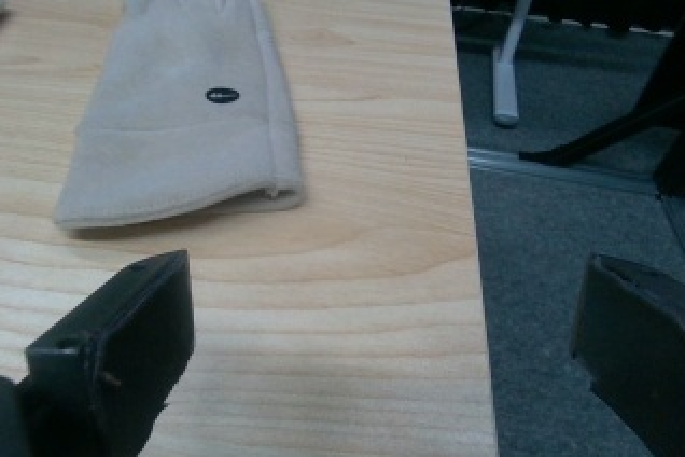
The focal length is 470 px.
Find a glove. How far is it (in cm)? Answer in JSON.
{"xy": [188, 139], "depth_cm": 18.6}
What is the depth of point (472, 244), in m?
0.169
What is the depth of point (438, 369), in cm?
13.4
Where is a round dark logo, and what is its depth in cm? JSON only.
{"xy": [222, 95], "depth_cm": 20.7}
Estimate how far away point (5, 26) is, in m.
0.273
